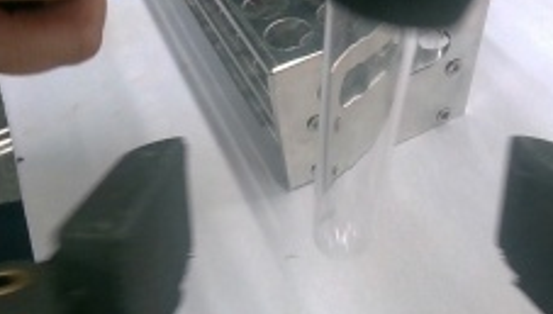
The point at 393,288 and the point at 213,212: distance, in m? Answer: My estimate is 0.092m.
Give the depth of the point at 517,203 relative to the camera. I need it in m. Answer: The point at 517,203 sits about 0.094m away.
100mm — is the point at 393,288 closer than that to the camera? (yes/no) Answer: No
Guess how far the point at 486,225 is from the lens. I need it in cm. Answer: Approximately 22.8cm.
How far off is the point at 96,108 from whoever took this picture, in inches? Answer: Looks like 12.3in.
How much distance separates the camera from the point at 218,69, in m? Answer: It's 0.318m away.
